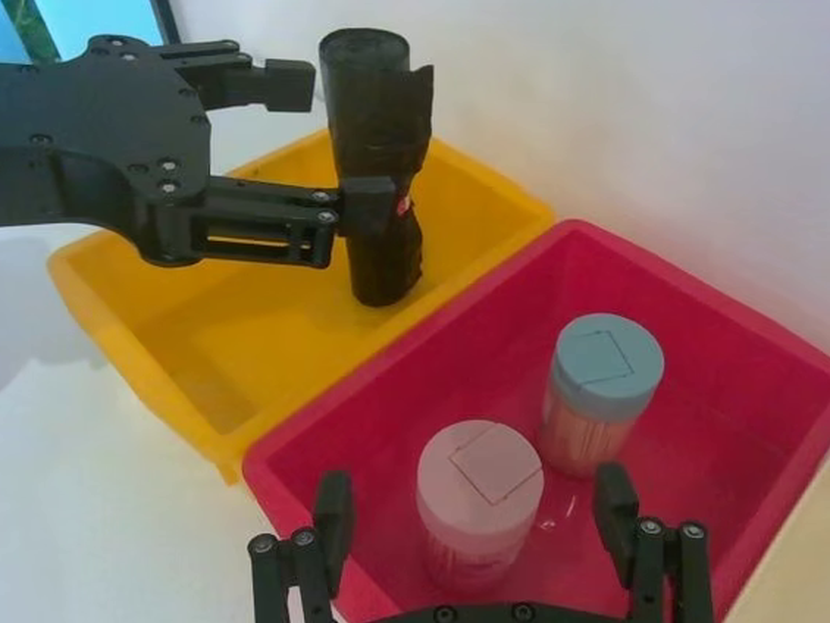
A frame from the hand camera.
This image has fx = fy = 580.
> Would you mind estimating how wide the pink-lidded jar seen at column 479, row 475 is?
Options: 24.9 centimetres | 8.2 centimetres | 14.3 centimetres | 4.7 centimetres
4.7 centimetres
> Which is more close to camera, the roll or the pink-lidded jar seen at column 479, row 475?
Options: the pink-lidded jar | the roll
the pink-lidded jar
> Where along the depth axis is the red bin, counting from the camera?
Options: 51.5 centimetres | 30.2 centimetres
30.2 centimetres
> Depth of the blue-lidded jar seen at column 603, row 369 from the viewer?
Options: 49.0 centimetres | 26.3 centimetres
26.3 centimetres
